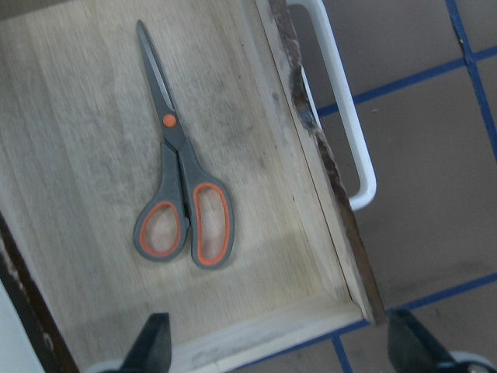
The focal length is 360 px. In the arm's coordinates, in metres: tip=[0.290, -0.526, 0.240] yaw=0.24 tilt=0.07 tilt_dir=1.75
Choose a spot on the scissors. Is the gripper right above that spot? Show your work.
Scissors: pixel (183, 180)
Going straight down, the gripper lands at: (265, 252)
Gap right in the picture ≈ -0.063 m
Gap up in the picture ≈ 0.061 m
Picture right, in the arm's axes = (cos(yaw), sin(yaw)) = (cos(0.24), sin(0.24)) = (0.971, 0.238)
Picture up, in the arm's axes = (-sin(yaw), cos(yaw)) = (-0.238, 0.971)
Move = gap right * picture right + gap up * picture up = -0.063 * (0.971, 0.238) + 0.061 * (-0.238, 0.971) = (-0.076, 0.044) m
Target = tip + move = (0.290, -0.526) + (-0.076, 0.044) = (0.214, -0.482) m
Distance to move = sqrt((-0.076)^2 + 0.044^2) = 0.088 m
Lined up (within 0.02 m)? 0.088 >= 0.02, so no
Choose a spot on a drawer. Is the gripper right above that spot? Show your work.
Drawer: pixel (80, 131)
Going straight down, the gripper lands at: (265, 252)
Gap right in the picture ≈ -0.140 m
Gap up in the picture ≈ 0.100 m
Picture right, in the arm's axes = (cos(yaw), sin(yaw)) = (cos(0.24), sin(0.24)) = (0.971, 0.238)
Picture up, in the arm's axes = (-sin(yaw), cos(yaw)) = (-0.238, 0.971)
Move = gap right * picture right + gap up * picture up = -0.140 * (0.971, 0.238) + 0.100 * (-0.238, 0.971) = (-0.160, 0.064) m
Target = tip + move = (0.290, -0.526) + (-0.160, 0.064) = (0.130, -0.462) m
Distance to move = sqrt((-0.160)^2 + 0.064^2) = 0.172 m
Lined up (within 0.02 m)? 0.172 >= 0.02, so no
